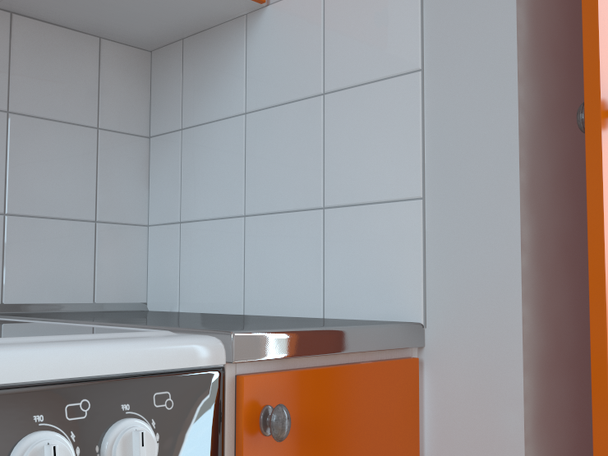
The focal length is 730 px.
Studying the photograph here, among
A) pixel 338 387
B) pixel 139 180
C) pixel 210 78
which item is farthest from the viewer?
pixel 139 180

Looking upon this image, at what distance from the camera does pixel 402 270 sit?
3.49ft

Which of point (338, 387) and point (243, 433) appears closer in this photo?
point (243, 433)

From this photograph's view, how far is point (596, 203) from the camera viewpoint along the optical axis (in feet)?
2.87

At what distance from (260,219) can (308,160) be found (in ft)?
0.48

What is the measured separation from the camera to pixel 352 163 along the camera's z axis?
1140 mm

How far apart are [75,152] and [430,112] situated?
2.32 ft

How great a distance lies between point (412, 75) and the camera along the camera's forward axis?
1075 mm

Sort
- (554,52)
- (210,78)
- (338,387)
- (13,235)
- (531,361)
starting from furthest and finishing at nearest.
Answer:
(210,78), (13,235), (554,52), (531,361), (338,387)

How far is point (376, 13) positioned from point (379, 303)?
44 centimetres

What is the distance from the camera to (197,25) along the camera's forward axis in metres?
1.39

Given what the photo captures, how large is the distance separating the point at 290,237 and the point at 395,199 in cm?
22

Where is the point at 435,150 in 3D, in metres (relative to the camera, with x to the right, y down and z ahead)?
(0.19, -0.11, 1.05)

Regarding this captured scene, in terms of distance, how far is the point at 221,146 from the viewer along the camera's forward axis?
53.4 inches

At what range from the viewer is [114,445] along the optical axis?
633mm

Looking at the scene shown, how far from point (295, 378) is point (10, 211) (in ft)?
2.34

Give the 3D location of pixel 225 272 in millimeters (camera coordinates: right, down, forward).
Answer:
(-144, 81, 1325)

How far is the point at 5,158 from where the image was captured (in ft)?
4.21

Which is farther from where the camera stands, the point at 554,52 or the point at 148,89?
the point at 148,89

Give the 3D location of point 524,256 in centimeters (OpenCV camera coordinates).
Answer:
(28, 4, 96)

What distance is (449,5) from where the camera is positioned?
1047mm

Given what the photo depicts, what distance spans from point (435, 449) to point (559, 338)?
0.75ft
